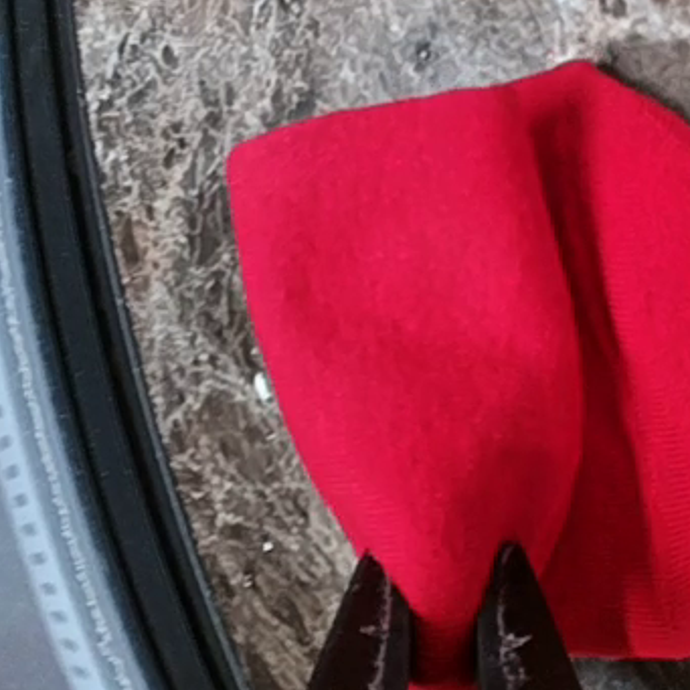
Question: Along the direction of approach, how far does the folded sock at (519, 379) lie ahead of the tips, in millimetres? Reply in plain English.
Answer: The along-axis distance from the fingertips to the folded sock at (519, 379) works out to 10 mm.

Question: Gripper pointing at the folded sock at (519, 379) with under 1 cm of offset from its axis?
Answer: no

